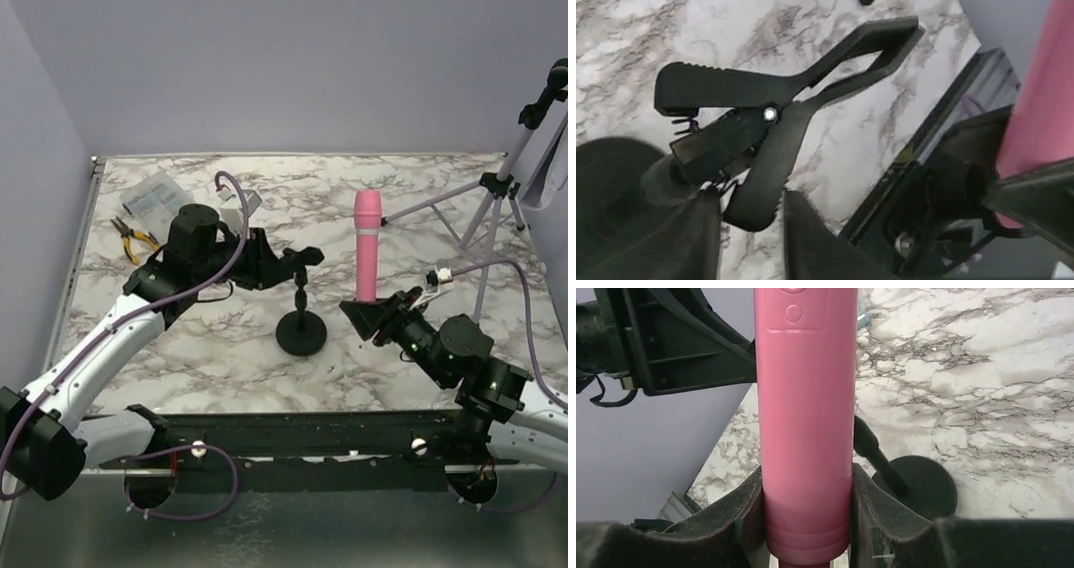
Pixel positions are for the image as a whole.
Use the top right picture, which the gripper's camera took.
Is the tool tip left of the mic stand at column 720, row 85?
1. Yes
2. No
2.
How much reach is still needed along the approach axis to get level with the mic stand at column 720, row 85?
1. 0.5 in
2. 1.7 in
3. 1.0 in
2.
